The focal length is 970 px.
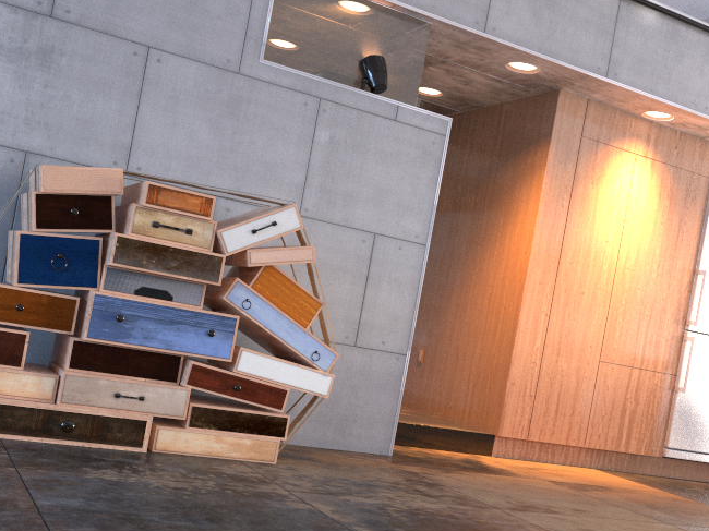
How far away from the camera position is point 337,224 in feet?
19.0

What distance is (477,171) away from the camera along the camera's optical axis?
310 inches

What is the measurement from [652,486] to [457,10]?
140 inches

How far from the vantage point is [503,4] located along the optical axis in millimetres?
6237

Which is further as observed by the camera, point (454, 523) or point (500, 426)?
point (500, 426)

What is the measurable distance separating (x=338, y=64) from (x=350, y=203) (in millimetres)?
834

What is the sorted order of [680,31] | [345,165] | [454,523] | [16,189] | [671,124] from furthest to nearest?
[671,124], [680,31], [345,165], [16,189], [454,523]

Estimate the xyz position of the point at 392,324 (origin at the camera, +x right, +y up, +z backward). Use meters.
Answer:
(0.23, -0.36, -5.95)

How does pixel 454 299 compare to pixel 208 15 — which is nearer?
pixel 208 15

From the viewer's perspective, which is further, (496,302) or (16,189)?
(496,302)

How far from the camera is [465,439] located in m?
6.81

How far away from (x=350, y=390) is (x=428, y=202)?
127 centimetres

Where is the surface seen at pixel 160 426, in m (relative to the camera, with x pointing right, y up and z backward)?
(-0.91, -0.76, -4.59)

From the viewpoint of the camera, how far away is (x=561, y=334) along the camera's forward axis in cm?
708

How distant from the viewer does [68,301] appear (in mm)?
4496

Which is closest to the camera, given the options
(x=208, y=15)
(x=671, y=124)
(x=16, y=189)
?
(x=16, y=189)

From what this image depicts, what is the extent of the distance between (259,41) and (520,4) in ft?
5.94

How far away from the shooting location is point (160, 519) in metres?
3.20

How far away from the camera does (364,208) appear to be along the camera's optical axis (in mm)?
5857

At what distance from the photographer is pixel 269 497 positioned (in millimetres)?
3904

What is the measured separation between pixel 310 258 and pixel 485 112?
3524 millimetres

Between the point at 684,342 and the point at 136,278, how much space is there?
4.73 m

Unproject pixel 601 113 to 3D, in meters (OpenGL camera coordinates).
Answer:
(1.84, 1.13, -7.19)
